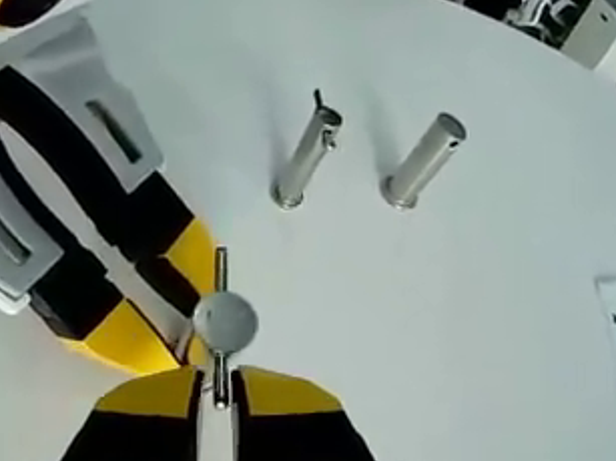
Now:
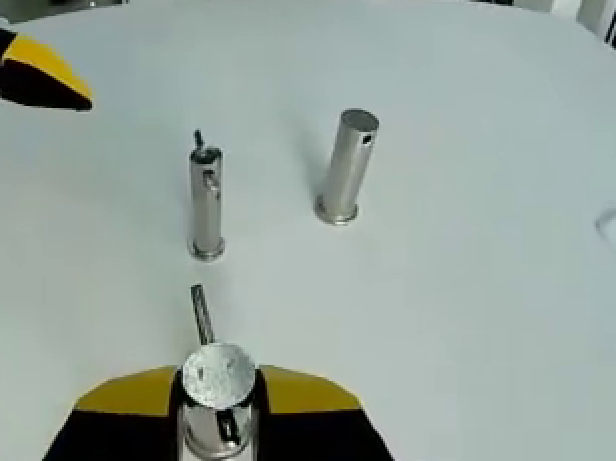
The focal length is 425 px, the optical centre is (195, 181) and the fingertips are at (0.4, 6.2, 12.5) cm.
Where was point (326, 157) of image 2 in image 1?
[405, 144]
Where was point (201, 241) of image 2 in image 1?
[285, 188]
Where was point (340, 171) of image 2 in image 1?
[417, 162]
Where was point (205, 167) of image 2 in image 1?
[327, 126]
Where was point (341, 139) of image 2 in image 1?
[430, 136]
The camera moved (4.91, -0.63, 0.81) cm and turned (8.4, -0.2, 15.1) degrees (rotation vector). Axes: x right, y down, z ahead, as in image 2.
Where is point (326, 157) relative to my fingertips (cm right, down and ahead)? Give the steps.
Same point in image 1: (405, 144)
Lens distortion: too large to triangulate
Depth ≈ 27.0 cm
Right of the camera ≈ 8.6 cm
Down from the camera ≈ -1.6 cm
From the fingertips = (right, down, depth) - fingertips = (8.6, -1.6, 27.0) - (0.4, 6.2, 12.5) = (8.2, -7.8, 14.5) cm
Is that point where the fingertips would close? no
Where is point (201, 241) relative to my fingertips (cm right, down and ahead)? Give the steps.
Same point in image 1: (285, 188)
Lens distortion: small
With the camera's turn undone = (285, 188) rotated by (-8.4, 0.2, -15.1) degrees = (294, 226)
Disparity in x = 294 - 201 = 93 px
Pixels from centre = 294 - 195 = 99 px
Depth = (focal length * move right - pixels from centre * move ahead) / disparity = (425 * 4.91 - 99 * 0.81) / 93 = (2086.75 - 80.19) / 93 = 2006.56 / 93 = 21.6 cm
Right of the camera = (x - centre x) * depth / focal length = (201 - 195) * 21.6 / 425 = 0.3 cm
Down from the camera = (y - centre y) * depth / focal length = (241 - 181) * 21.6 / 425 = 3.0 cm
From the fingertips = (right, down, depth) - fingertips = (0.3, 3.0, 21.6) - (0.4, 6.2, 12.5) = (-0.1, -3.2, 9.1) cm
Is that point where the fingertips would close? no
